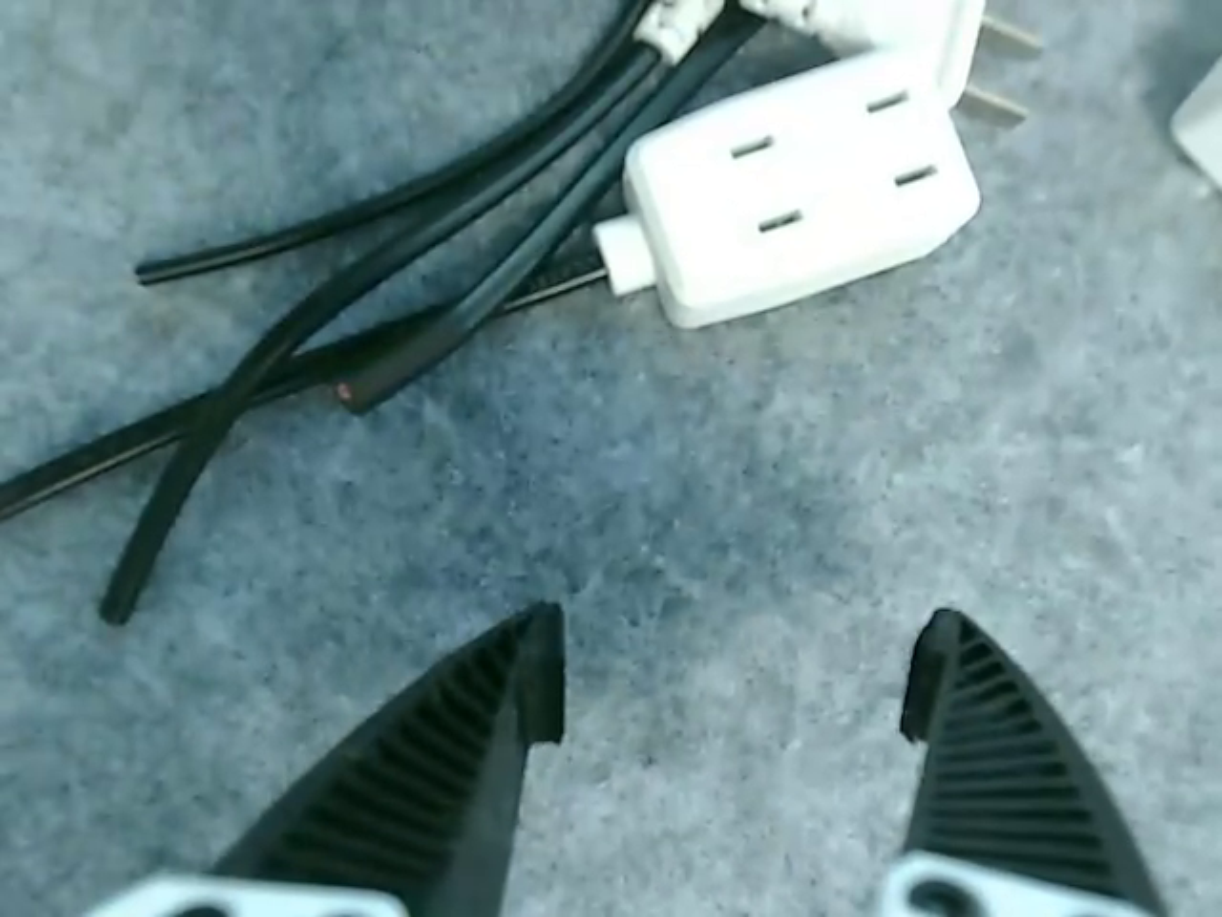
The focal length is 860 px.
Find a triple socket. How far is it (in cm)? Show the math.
Pixel: (791, 182)
Opposite edges: (602, 255), (956, 133)
Apparent size = sqrt((956 - 602)^2 + (255 - 133)^2) = 374 px
Real size ≈ 5.7 cm
Depth = focal length * real size / apparent size = 860 * 5.7 / 374 = 13.1 cm
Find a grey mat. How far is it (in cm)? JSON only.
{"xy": [764, 480], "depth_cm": 14.6}
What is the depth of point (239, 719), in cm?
13.3
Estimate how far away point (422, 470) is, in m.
0.141
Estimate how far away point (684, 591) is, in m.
0.143
